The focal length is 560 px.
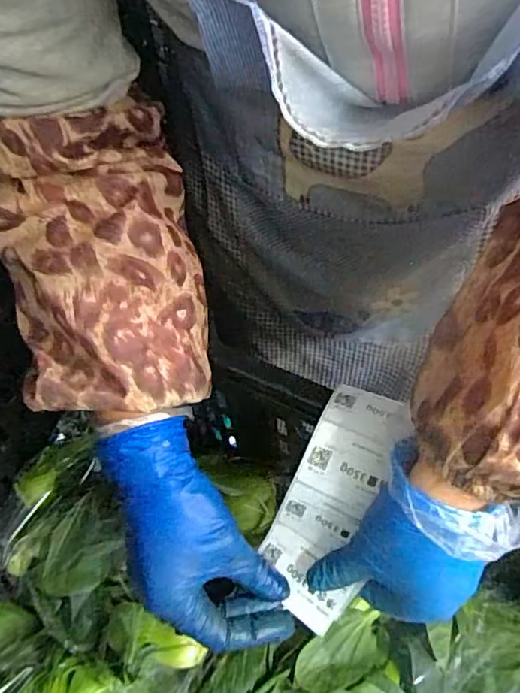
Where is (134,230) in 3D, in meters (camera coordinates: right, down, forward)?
(-0.070, -0.064, 0.307)

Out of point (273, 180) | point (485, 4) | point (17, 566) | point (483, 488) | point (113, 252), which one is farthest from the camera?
point (17, 566)

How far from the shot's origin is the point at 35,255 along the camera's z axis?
30.7 centimetres

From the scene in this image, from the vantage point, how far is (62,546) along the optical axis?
41.0 centimetres

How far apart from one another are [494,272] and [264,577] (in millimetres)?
215

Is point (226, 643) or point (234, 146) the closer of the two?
point (226, 643)

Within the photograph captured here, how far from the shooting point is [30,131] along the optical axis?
0.926ft

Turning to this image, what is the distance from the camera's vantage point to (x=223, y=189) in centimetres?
42.9

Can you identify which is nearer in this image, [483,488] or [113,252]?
[483,488]

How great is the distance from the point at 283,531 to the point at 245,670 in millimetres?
94

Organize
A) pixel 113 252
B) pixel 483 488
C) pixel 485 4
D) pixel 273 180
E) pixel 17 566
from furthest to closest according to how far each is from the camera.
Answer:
pixel 17 566 → pixel 273 180 → pixel 113 252 → pixel 483 488 → pixel 485 4

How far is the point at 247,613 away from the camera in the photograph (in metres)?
0.332

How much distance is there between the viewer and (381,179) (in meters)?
0.329

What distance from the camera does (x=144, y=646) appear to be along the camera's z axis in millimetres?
371

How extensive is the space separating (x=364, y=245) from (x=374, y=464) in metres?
0.158

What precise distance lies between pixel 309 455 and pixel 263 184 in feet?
0.628

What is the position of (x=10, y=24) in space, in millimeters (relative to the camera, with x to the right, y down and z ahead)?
(-113, -145, 251)

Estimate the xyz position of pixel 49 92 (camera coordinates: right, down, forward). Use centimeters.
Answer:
(-10.8, -13.1, 28.6)

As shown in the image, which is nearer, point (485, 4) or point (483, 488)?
point (485, 4)

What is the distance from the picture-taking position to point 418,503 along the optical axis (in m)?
0.264

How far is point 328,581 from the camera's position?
1.075ft

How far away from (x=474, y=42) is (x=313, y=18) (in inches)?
2.44

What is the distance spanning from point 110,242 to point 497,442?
0.707 feet
